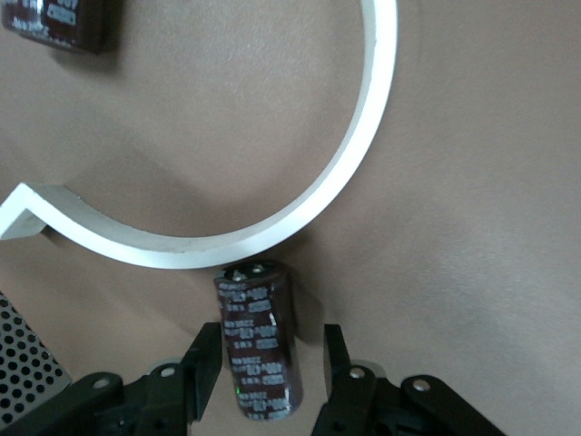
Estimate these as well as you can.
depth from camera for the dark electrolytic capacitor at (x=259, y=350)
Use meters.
0.141 meters

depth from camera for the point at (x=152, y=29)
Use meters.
0.141 meters

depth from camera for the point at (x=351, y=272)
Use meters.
0.161 meters

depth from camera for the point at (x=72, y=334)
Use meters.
0.171 meters

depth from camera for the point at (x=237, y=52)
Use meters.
0.142 meters

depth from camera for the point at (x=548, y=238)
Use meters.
0.155 meters

